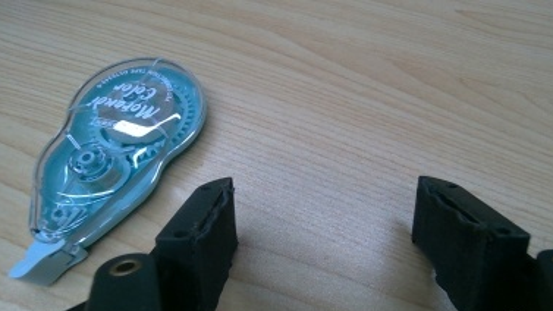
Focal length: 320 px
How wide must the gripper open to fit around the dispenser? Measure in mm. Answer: About 40 millimetres.
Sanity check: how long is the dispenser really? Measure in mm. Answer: About 84 millimetres.
